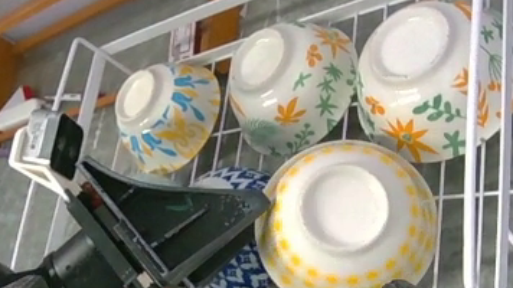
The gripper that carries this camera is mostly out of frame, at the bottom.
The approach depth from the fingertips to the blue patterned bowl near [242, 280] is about 16 centimetres.
